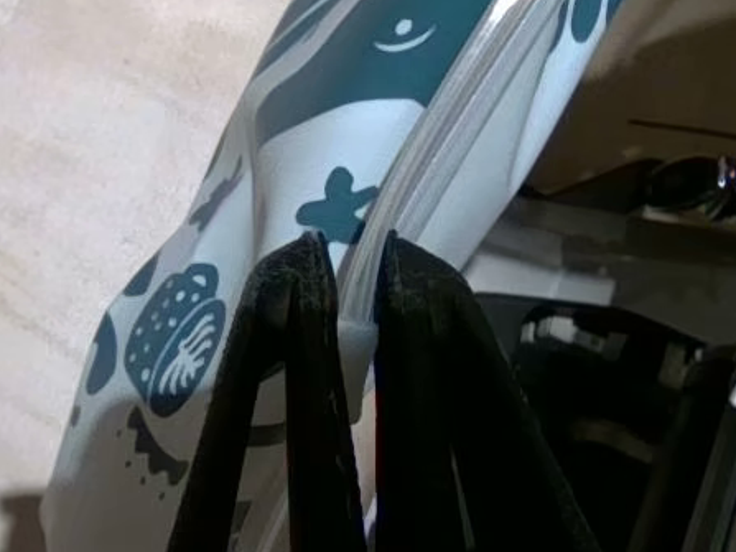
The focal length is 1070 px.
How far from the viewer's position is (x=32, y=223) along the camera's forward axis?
0.254m

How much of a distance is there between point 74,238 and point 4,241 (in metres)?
0.017

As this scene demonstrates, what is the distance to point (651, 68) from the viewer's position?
1.113 m

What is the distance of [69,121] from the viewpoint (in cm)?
26.1

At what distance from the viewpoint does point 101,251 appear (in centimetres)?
25.6

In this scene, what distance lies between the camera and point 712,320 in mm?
839

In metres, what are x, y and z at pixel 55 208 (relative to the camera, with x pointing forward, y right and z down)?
(0.256, -0.077, -0.016)

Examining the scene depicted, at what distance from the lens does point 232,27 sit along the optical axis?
0.901 feet

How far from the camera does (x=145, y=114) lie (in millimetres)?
265

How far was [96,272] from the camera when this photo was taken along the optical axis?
0.255m

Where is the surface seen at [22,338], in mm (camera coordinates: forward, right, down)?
(249, -83, 15)

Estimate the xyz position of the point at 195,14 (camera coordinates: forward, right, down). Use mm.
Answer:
(273, -45, -67)

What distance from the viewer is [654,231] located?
84.4 centimetres
